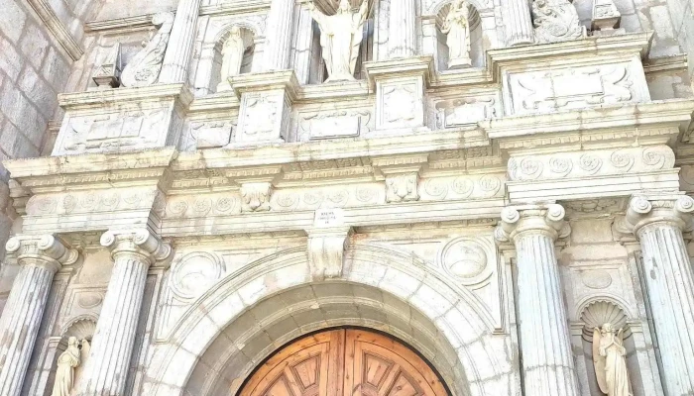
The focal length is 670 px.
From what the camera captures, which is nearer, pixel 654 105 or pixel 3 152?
pixel 654 105

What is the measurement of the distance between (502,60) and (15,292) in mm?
5245

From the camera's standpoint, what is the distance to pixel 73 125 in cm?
739

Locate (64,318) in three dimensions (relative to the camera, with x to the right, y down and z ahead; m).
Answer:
(-2.81, 1.20, 6.62)

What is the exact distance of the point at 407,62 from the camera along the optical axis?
672 centimetres

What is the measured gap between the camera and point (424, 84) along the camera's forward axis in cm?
677

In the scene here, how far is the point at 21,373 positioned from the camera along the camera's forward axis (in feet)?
20.1

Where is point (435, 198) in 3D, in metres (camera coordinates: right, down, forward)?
(0.82, 0.00, 6.18)

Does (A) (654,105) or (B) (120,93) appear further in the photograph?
(B) (120,93)

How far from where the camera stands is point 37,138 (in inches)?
312

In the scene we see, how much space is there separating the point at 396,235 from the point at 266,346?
70.3 inches

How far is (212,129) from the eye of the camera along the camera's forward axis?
7254mm

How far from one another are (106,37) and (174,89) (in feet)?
7.76

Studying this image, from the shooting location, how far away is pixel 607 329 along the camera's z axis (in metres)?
5.36

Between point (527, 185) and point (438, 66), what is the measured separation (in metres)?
2.08

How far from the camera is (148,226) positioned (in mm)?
6477

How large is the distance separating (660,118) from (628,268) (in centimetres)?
130

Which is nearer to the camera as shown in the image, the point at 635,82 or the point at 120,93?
the point at 635,82

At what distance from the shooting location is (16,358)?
6.14m

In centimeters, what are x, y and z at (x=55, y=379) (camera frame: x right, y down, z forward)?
(-273, 170, 621)

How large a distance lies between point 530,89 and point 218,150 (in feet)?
10.0
